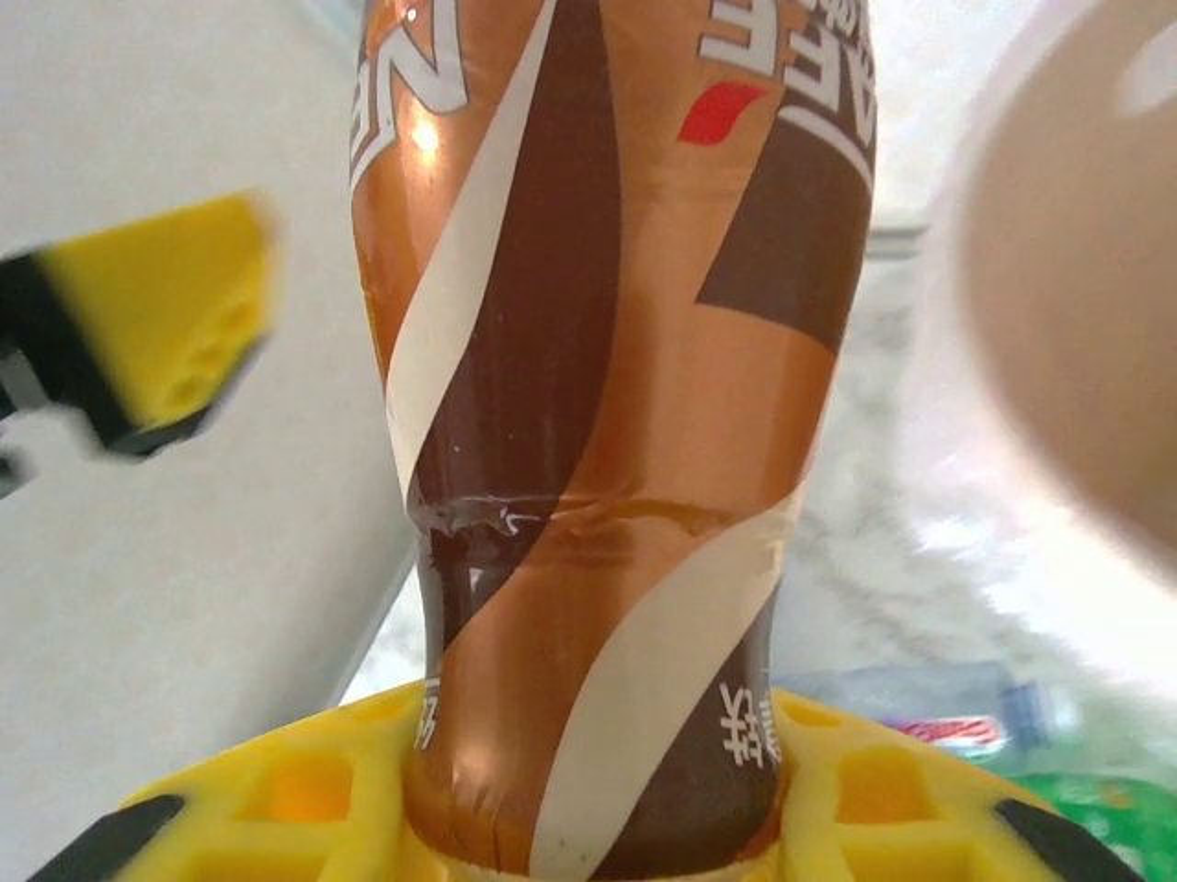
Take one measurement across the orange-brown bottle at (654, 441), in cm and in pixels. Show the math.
True size ≈ 4.2 cm
Edge pixels: (392, 441), (813, 441)
Apparent size = 813 - 392 = 421 px
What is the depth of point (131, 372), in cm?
19.0
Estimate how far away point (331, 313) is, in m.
0.710
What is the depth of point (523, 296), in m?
0.061
